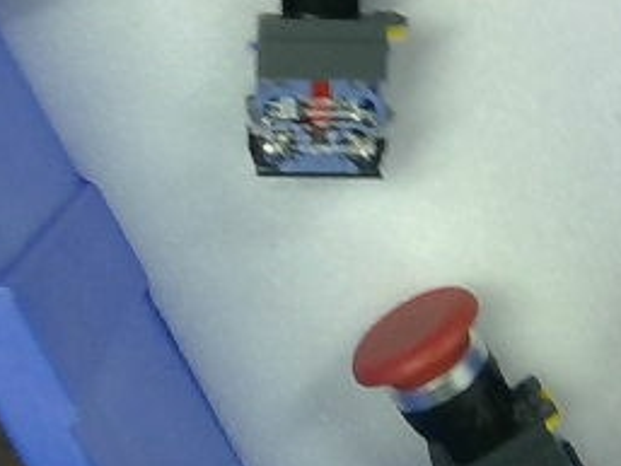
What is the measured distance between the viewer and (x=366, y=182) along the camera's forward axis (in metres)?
0.31

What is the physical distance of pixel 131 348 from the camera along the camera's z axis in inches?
10.60

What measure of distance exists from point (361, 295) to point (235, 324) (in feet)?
0.12

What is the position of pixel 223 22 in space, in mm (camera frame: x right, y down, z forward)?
(-23, -57, 299)

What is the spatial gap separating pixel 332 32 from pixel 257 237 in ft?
0.22

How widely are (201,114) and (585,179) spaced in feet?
0.35

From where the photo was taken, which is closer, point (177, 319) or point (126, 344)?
point (126, 344)

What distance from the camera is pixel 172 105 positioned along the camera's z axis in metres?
0.30

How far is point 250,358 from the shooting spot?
32.0 centimetres

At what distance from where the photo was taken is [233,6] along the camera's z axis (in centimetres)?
29.8

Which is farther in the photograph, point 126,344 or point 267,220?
point 267,220

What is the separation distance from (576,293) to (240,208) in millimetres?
98

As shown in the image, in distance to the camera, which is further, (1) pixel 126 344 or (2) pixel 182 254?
(2) pixel 182 254

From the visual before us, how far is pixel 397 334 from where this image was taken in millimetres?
298

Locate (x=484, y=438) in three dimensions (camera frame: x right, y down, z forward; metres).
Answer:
(0.045, 0.053, 0.292)

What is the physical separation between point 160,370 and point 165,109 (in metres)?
0.07

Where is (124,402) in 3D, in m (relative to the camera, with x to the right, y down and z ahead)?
(-0.041, 0.037, 0.245)

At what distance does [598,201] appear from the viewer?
0.31 m

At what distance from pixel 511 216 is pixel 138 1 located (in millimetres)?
118

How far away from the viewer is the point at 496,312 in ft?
1.05

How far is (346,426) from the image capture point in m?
0.32
